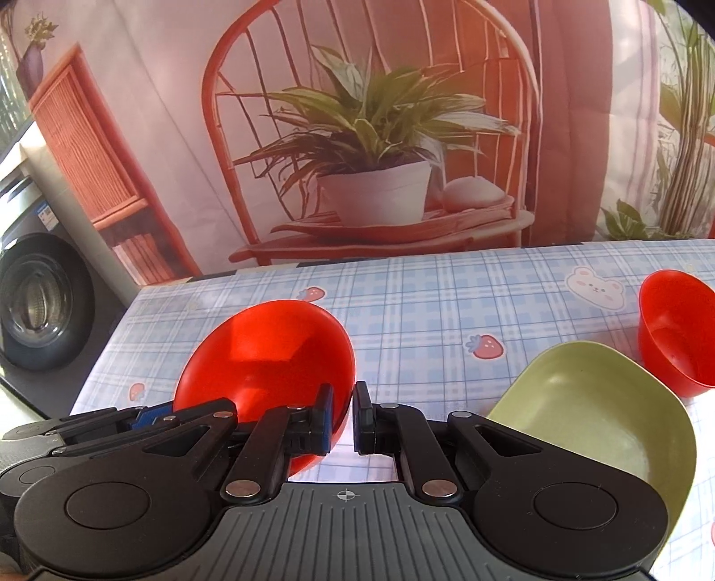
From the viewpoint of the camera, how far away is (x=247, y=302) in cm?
36.9

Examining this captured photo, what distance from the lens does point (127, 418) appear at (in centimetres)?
16.3

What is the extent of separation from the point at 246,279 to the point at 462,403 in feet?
0.969

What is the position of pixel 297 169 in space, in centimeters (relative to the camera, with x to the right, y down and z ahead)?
(-5.8, -18.1, 39.5)

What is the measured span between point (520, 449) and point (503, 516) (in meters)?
0.029

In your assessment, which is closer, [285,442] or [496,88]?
[285,442]

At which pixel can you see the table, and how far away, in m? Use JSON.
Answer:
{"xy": [425, 304], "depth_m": 0.301}

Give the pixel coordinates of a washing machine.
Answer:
(36, 304)

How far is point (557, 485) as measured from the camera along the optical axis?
50mm

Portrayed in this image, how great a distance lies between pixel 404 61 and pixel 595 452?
387mm

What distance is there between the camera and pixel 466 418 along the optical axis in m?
0.087

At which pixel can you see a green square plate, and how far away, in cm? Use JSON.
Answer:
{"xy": [595, 420], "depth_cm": 16.2}

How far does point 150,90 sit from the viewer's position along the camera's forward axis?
0.307 metres

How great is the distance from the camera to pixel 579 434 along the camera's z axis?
0.533 ft

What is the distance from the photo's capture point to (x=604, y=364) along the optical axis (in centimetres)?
16.4

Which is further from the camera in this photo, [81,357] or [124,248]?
[81,357]

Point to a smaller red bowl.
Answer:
(675, 331)

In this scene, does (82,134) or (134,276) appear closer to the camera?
(82,134)

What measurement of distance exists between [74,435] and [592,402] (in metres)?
0.320

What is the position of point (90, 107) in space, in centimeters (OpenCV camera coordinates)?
(-36.7, -29.7, 30.9)

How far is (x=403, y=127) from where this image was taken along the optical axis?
338mm
